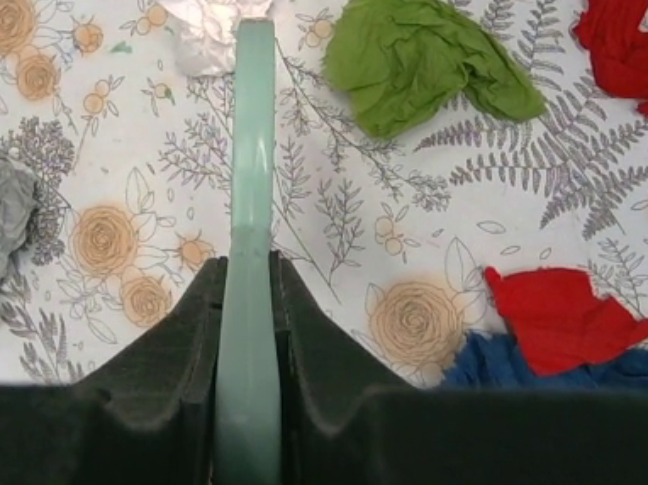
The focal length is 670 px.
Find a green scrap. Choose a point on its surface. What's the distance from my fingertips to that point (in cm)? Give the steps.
Where the fingertips would meet: at (250, 273), depth ≈ 14.9 cm
Green scrap: at (404, 51), depth ≈ 31.3 cm
Ahead = object depth − fingertip depth = 31.3 − 14.9 = 16.4 cm
Right of the fingertips ≈ 7.1 cm
Down from the fingertips ≈ -8.3 cm
Distance = √(ahead² + right² + down²) = √(16.4² + 7.1² + (-8.3)²) = 19.7 cm
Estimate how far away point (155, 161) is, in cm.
36.3
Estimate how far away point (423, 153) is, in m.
0.322
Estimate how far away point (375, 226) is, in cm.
32.6
